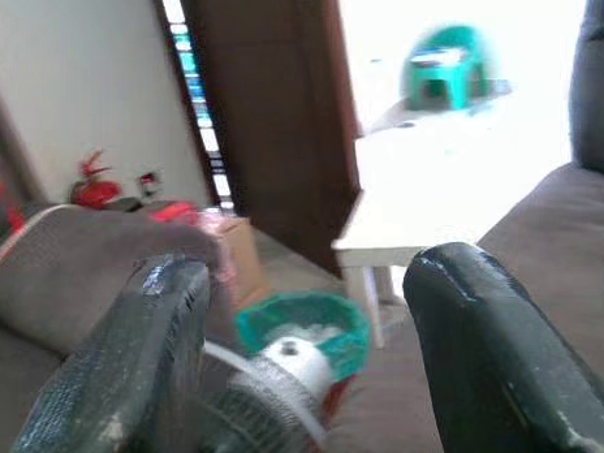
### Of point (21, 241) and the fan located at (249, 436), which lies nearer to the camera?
fan located at (249, 436)

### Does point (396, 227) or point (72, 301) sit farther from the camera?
point (396, 227)

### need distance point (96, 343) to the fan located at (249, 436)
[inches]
22.8

